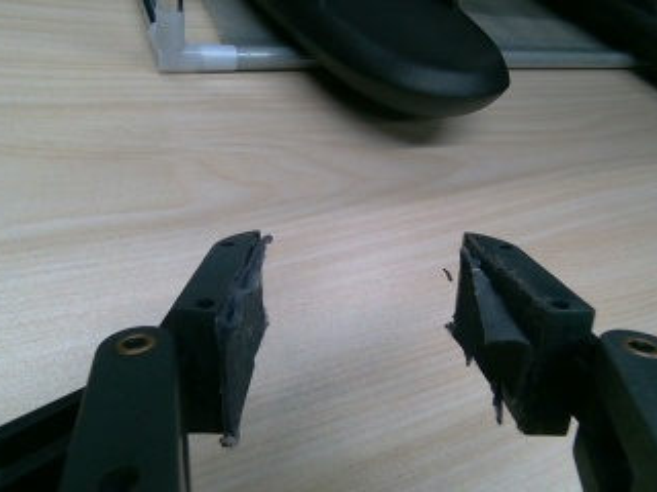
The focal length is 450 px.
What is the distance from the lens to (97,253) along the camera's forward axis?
0.442 feet

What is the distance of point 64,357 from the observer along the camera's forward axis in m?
0.11

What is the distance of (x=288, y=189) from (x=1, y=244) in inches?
3.70

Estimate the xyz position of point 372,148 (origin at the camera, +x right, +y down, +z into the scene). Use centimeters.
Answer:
(2.0, -4.4, 20.2)

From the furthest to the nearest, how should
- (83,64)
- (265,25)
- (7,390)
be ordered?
(265,25), (83,64), (7,390)

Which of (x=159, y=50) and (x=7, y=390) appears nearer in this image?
(x=7, y=390)

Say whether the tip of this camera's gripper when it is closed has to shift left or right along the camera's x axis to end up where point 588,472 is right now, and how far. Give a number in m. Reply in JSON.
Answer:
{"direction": "right", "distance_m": 0.030}

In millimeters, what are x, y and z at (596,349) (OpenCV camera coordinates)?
(41, 16, 68)

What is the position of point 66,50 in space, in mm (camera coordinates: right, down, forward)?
(-115, -86, 194)

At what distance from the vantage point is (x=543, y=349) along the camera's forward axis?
0.230ft

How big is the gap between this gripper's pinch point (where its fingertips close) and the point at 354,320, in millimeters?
33

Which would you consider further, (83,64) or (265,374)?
(83,64)

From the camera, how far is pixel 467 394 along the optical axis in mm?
135

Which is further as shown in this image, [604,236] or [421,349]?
[604,236]

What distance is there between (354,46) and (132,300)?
13.3cm

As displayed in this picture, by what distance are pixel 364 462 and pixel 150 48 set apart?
0.20 metres

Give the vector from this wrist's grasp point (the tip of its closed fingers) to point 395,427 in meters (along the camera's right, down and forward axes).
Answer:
(0.010, 0.043, 0.009)

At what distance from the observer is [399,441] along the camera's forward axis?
0.396ft

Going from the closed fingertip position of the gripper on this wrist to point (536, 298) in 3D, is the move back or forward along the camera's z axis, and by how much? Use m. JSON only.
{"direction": "back", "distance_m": 0.041}

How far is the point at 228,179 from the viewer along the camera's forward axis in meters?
0.17

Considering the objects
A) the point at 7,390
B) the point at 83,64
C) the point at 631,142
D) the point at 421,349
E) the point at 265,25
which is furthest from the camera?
the point at 631,142

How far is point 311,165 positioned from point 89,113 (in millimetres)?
89

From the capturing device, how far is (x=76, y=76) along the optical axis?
0.18 meters

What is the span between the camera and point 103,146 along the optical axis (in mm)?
163

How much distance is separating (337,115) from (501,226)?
9.0 centimetres

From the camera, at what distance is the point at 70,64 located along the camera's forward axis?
18.8 cm
